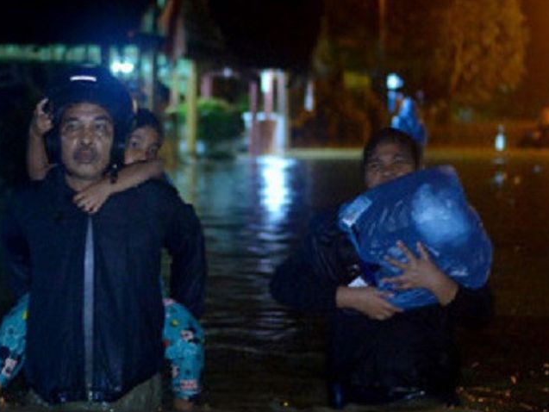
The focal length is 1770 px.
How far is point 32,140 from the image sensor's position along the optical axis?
648cm

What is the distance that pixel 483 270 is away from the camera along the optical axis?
5992 mm

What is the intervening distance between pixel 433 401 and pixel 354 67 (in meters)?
61.5

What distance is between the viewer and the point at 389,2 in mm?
77977

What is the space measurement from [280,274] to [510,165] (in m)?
33.9

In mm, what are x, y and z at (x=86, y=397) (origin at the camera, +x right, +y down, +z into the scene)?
(-635, 649, 6021)

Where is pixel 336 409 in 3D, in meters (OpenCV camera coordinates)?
(0.22, 0.74, 6.39)

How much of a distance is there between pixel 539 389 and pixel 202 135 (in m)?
36.8

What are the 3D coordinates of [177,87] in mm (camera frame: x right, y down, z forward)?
(-2409, -2962, 44387)

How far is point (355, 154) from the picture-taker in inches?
1885

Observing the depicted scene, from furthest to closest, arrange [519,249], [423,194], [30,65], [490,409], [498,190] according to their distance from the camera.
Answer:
[30,65] → [498,190] → [519,249] → [490,409] → [423,194]

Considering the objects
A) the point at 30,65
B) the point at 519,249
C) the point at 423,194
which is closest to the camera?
the point at 423,194

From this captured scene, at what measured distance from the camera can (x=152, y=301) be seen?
6.14m

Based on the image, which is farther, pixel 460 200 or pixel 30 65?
pixel 30 65

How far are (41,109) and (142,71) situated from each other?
33.8 metres

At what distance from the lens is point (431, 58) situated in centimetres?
7882

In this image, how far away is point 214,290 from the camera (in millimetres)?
14744

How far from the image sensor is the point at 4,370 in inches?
250

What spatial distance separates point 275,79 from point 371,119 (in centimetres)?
651

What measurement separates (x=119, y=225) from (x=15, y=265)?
52 centimetres

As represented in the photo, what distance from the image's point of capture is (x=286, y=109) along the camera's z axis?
2054 inches

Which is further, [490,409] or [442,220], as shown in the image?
[490,409]

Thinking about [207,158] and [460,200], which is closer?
[460,200]
